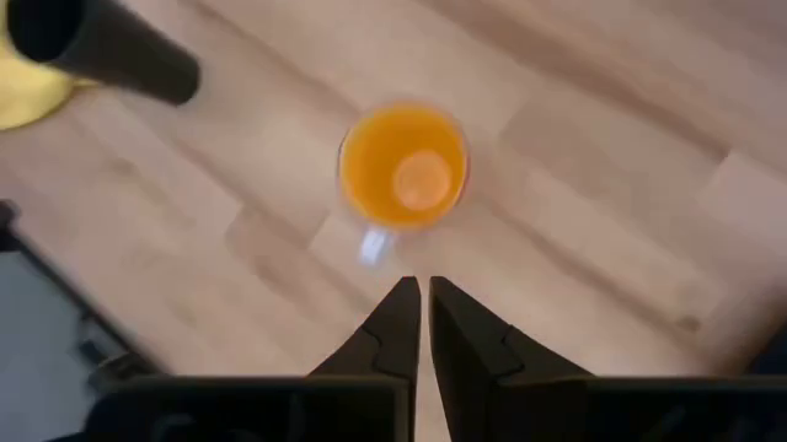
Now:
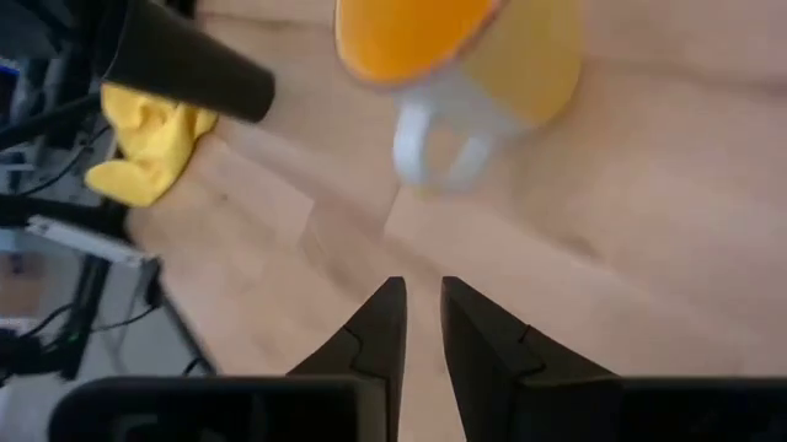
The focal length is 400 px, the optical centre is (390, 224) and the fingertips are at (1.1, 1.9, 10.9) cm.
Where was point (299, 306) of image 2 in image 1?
[223, 287]
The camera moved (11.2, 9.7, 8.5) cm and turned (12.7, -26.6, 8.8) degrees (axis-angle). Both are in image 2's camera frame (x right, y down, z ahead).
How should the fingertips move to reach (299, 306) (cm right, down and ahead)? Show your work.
Same point in image 1: (223, 287)
Lens distortion: small
Corrected for the turn = (223, 287) rotated by (-12.7, 26.6, -8.8) degrees = (432, 387)
Parallax in x = 432 − 299 = 133 px
Pixels from centre = 432 − 390 = 42 px
Depth = (focal length × move right − pixels from centre × move ahead) / parallax = (400 × 11.2 − 42 × 8.5) / 133 = (4480 − 357) / 133 = 4123 / 133 = 31.0 cm
Right of the camera = (x − centre x) × depth / focal length = (299 − 390) × 31.0 / 400 = -7.1 cm
Down from the camera = (y − centre y) × depth / focal length = (306 − 224) × 31.0 / 400 = 6.4 cm
Offset = (right, down, depth) − fingertips = (-7.1, 6.4, 31.0) − (1.1, 1.9, 10.9) = (-8.2, 4.5, 20.1) cm
If I closed now, would that point be between the fingertips? no
